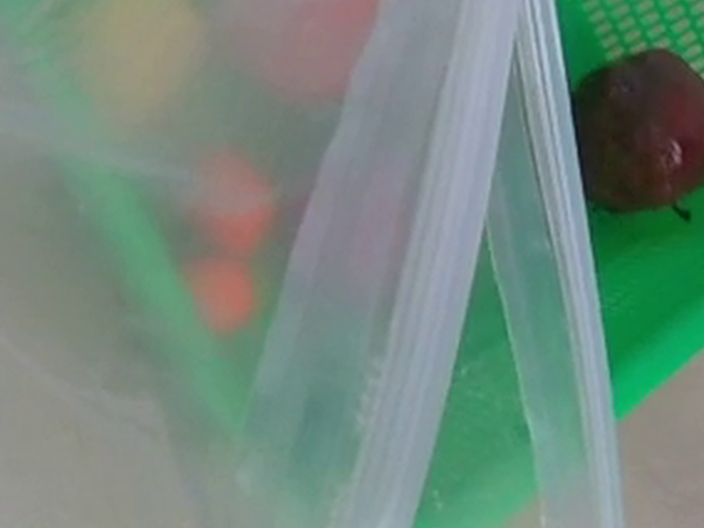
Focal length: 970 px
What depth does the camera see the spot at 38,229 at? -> 339 mm
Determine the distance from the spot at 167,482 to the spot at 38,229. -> 103 mm
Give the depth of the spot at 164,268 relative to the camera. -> 345 mm
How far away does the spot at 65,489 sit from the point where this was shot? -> 328 mm
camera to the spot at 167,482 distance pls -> 349 mm
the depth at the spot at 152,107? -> 350 mm
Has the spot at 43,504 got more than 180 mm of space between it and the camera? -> Yes
